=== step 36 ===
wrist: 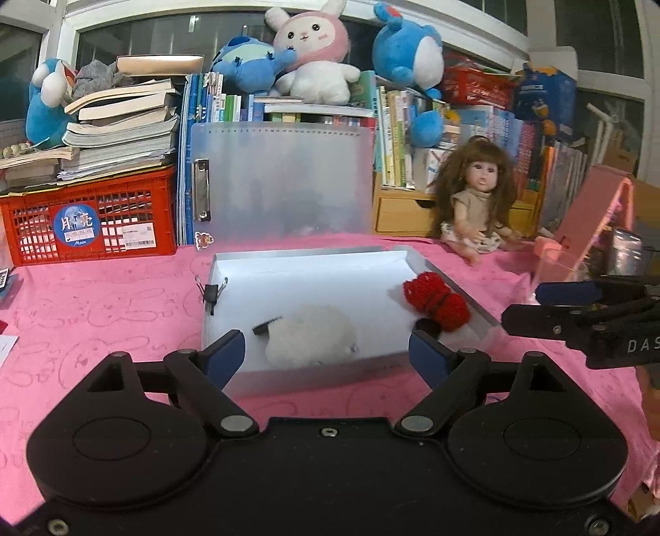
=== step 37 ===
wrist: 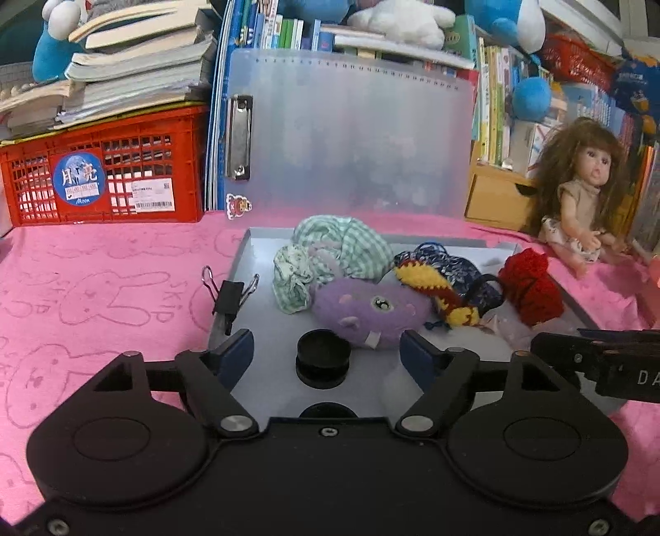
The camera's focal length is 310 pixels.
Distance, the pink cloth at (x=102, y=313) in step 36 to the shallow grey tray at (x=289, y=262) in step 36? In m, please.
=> approx. 0.266 metres
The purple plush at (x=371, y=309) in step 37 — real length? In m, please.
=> approx. 0.083 metres
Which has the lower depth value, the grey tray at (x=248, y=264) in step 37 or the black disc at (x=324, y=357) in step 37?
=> the black disc
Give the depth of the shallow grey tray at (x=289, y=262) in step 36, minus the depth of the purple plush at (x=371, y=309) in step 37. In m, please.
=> 0.246 metres
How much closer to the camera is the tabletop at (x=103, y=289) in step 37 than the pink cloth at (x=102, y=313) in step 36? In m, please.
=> 0.076 metres
